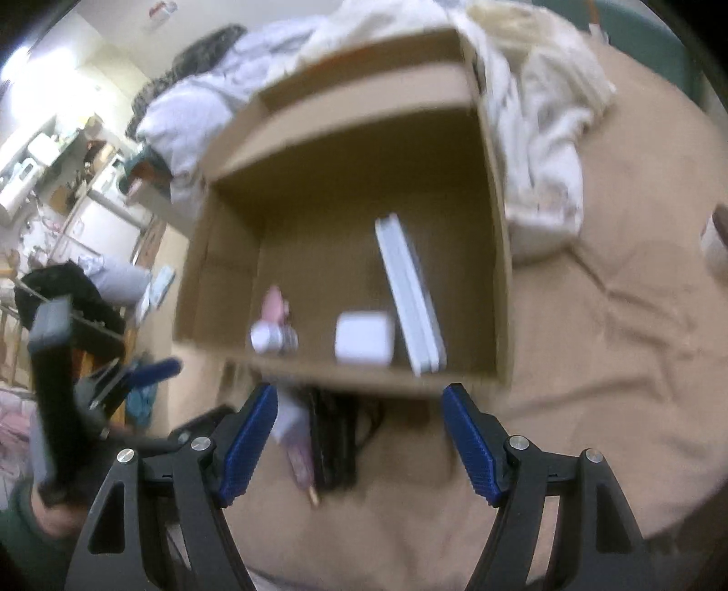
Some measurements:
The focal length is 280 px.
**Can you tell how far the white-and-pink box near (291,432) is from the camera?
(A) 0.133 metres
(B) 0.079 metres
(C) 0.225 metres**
C

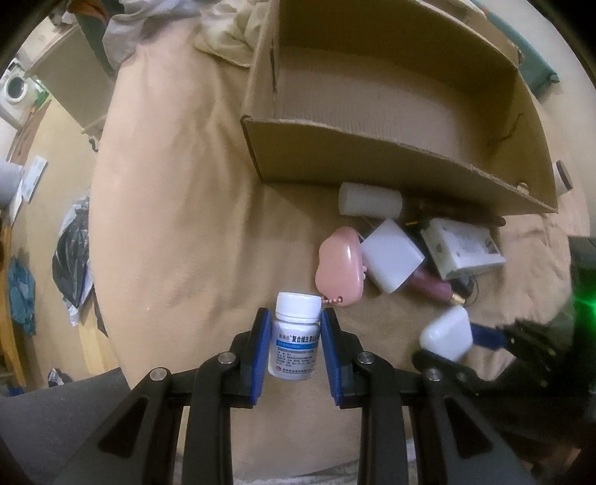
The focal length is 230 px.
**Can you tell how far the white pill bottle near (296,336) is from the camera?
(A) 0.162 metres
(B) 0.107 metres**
B

